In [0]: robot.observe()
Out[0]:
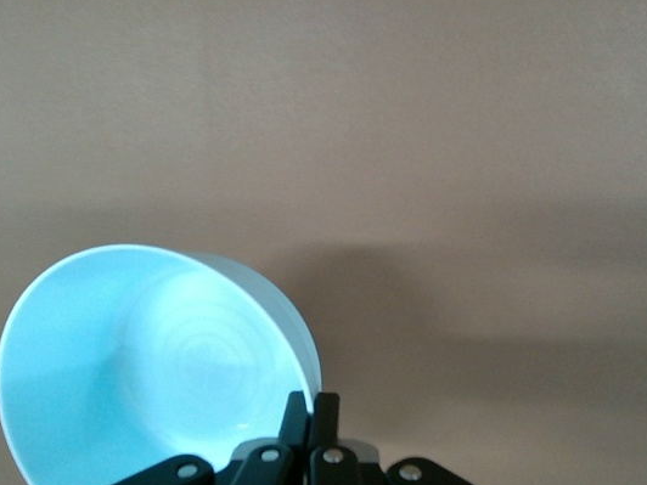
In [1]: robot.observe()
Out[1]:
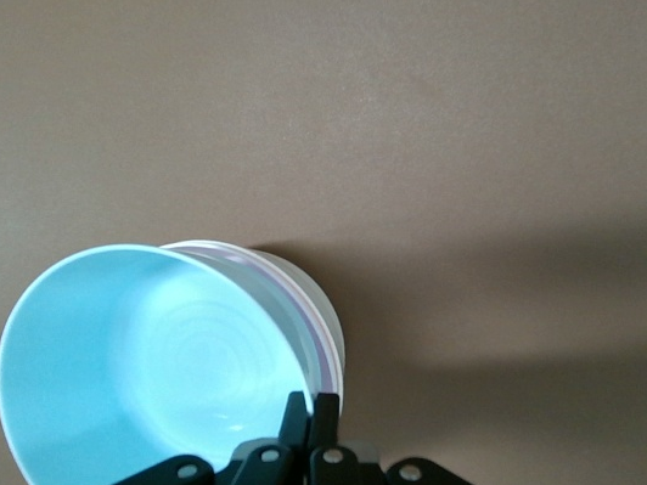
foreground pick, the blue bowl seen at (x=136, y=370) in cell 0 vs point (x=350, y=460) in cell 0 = point (x=350, y=460) in cell 0
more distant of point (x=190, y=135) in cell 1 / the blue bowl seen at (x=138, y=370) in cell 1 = point (x=190, y=135) in cell 1
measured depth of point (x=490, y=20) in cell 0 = 21.7cm
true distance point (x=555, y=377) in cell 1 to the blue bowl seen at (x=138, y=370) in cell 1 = 18.6cm
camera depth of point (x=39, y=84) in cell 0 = 27.5cm
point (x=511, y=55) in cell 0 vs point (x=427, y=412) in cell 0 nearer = point (x=511, y=55) in cell 0
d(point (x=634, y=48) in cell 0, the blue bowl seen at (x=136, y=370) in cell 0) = 26.4cm
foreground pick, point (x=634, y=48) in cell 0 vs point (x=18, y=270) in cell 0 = point (x=634, y=48) in cell 0
